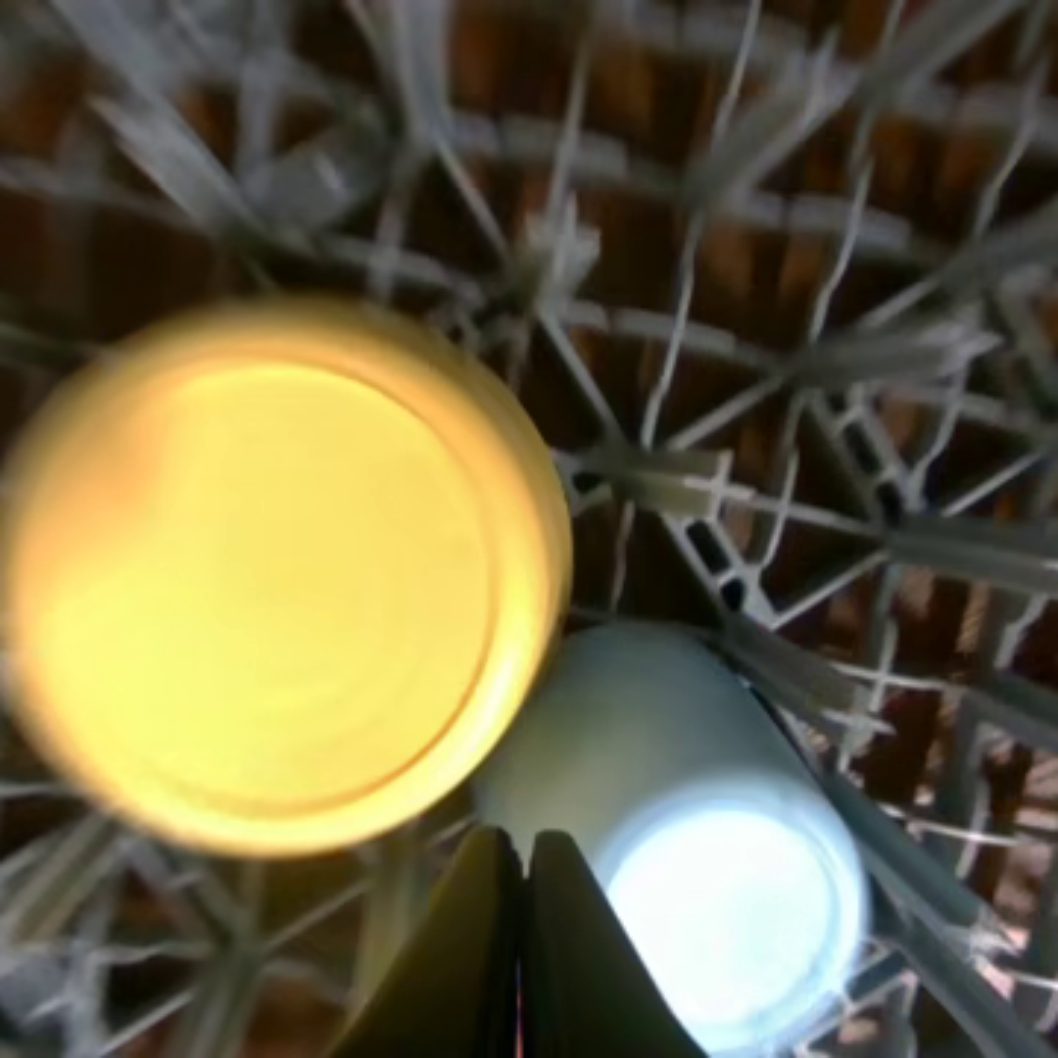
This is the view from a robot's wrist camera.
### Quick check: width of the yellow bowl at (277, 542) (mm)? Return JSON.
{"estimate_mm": 101}

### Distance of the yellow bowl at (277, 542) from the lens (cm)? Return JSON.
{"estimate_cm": 17}

